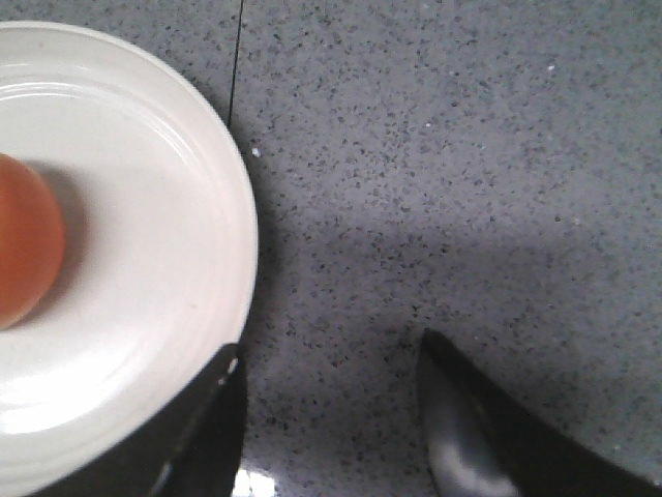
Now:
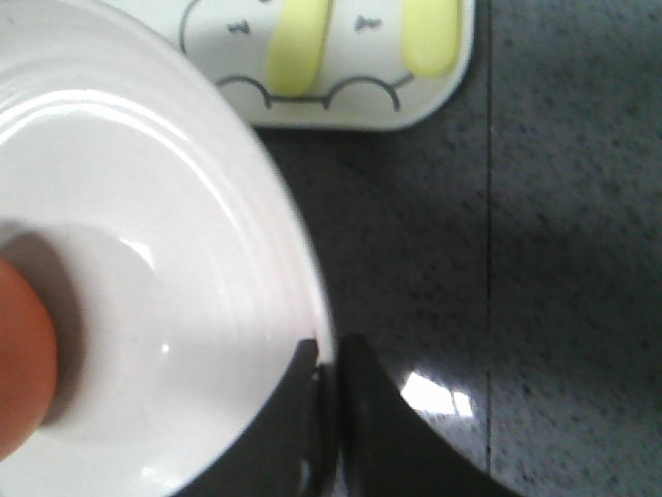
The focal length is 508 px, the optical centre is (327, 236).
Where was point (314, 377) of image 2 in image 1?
on the gripper
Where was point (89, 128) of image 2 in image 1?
out of view
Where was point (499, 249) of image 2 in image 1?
[244, 55]
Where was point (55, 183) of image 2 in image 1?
out of view
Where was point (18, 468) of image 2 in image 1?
out of view
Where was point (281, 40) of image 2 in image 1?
out of view
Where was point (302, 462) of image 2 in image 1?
on the gripper
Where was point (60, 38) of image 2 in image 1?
out of view
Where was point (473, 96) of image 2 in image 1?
out of view
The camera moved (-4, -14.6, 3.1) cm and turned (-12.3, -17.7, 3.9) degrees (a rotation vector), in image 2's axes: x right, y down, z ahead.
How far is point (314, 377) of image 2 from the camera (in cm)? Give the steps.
Same point in image 1: it moves with the camera, so can't triangulate
Depth by eye ≈ 9.4 cm
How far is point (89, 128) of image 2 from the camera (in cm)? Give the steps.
Same point in image 1: out of view, so can't triangulate
Depth by eye ≈ 15.3 cm
